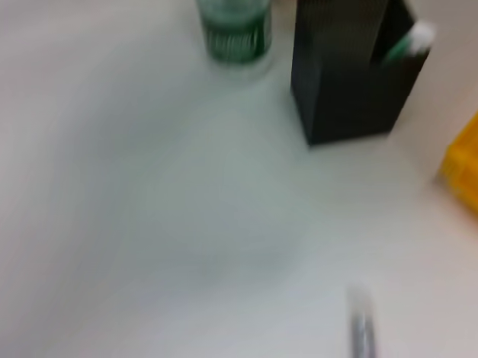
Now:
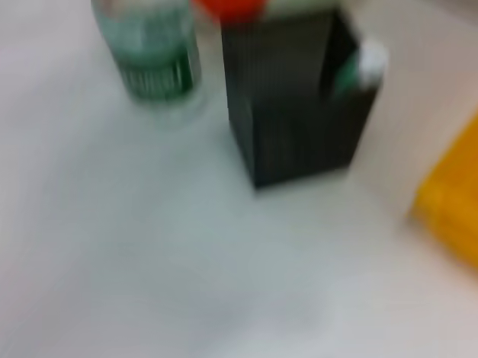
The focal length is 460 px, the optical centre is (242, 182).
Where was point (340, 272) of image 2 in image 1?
[372, 217]
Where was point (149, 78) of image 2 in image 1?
[231, 41]
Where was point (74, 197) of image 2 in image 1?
[158, 135]
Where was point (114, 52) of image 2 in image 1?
[204, 16]
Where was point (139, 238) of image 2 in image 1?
[209, 173]
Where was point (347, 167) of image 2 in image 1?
[388, 133]
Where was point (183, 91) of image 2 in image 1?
[255, 55]
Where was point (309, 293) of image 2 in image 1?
[344, 230]
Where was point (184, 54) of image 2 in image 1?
[261, 22]
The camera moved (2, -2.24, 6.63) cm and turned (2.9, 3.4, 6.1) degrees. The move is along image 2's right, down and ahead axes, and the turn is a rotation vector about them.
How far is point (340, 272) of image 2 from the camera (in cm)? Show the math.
Same point in image 1: (372, 217)
Lens distortion: small
Without the rotation = (372, 217) rotated by (-2.9, -3.4, -6.1) degrees = (348, 227)
Parallax in y = 227 - 272 = -45 px
Pixels from centre = 227 - 182 = 45 px
Depth = (focal length * move down - pixels from centre * move ahead) / parallax = (460 * (-2.24) - 45 * 6.63) / (-45) = (-1030.4 - 298.35) / (-45) = -1328.75 / (-45) = 29.5 cm
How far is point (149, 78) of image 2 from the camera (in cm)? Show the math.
Same point in image 1: (231, 41)
Lens distortion: small
Without the rotation = (231, 41) rotated by (-2.9, -3.4, -6.1) degrees = (190, 69)
Parallax in x = 190 - 149 = 41 px
Pixels from centre = 190 - 242 = -52 px
Depth = (focal length * move right - pixels from centre * move ahead) / parallax = (460 * 2 - (-52) * 6.63) / 41 = (920 - (-344.76)) / 41 = 1264.76 / 41 = 30.8 cm
